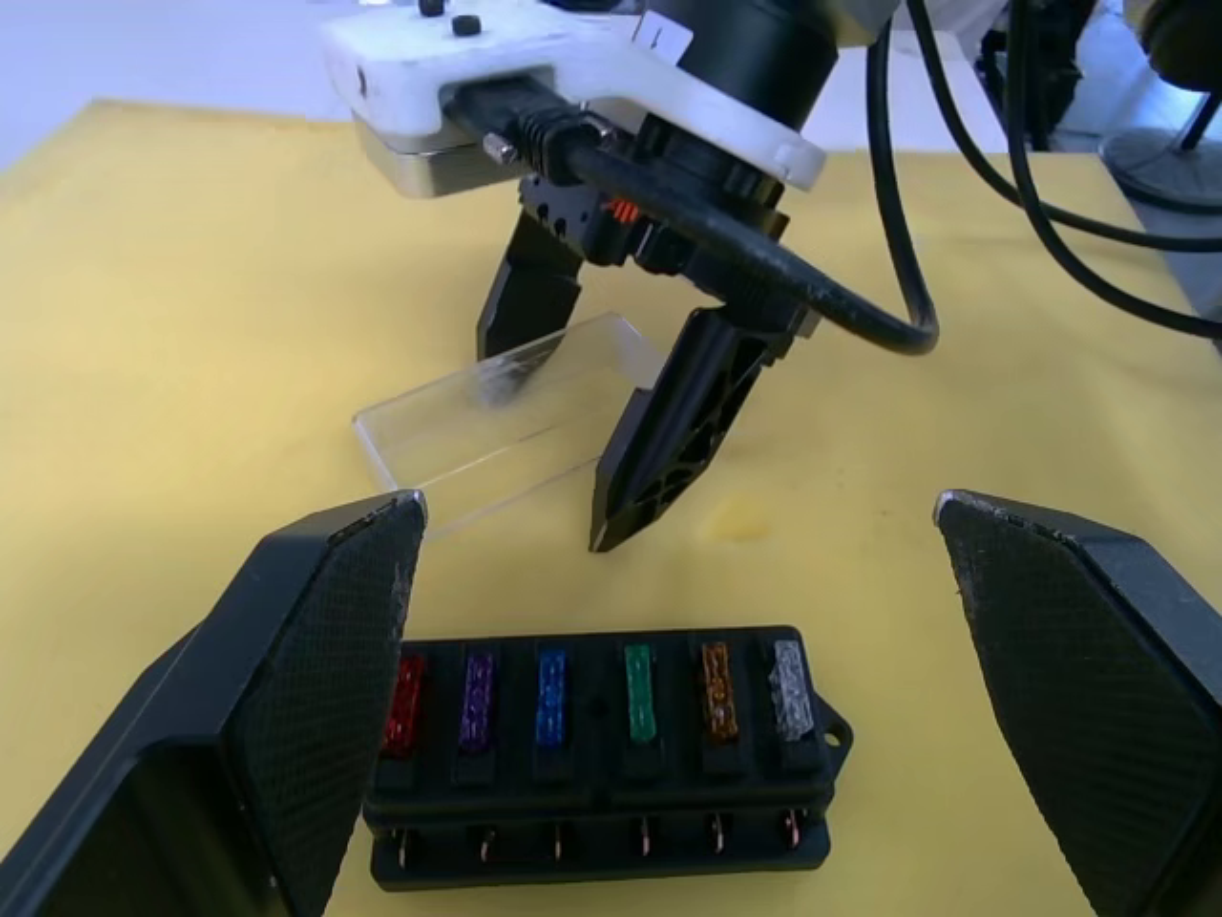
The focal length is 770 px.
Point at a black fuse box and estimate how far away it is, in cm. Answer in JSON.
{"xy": [606, 755], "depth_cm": 15.4}
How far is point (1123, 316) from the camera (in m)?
0.29
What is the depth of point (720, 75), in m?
0.17
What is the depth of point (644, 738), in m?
0.15
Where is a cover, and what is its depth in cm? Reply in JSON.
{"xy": [505, 419], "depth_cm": 25.1}
